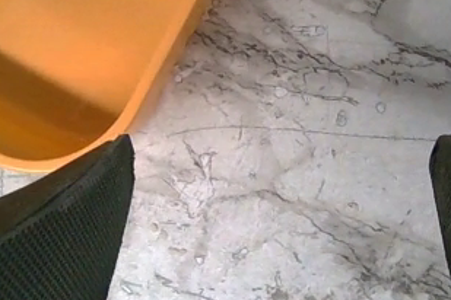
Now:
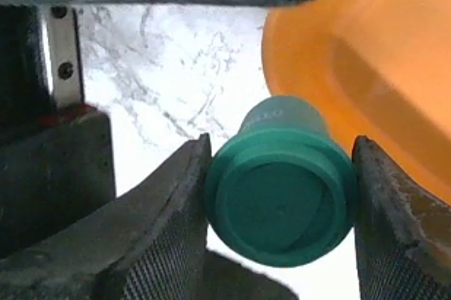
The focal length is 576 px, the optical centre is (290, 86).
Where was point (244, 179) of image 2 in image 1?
moved
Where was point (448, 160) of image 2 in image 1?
[72, 107]
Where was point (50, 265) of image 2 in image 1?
on the gripper
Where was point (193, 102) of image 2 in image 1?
out of view
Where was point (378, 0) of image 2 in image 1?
out of view
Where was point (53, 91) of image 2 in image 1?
out of view
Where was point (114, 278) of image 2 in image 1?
on the gripper
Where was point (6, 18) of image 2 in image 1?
out of view
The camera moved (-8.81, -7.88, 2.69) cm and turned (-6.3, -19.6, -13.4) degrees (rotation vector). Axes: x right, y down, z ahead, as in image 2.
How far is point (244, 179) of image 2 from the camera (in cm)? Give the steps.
Match in image 1: it moved, so can't triangulate
Estimated depth ≈ 12.2 cm
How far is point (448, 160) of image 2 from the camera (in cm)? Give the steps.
Match in image 1: (72, 107)
Lens distortion: small
Without the rotation = (72, 107) rotated by (6.3, 19.6, 13.4) degrees = (285, 18)
Disparity in x = 285 - 448 = -163 px
Pixels from centre = 285 - 290 = -5 px
Depth = (focal length · move right - pixels from centre · move ahead) / disparity = (576 · (-8.81) - (-5) · 2.69) / (-163) = (-5074.56 - (-13.45)) / (-163) = -5061.11 / (-163) = 31.0 cm
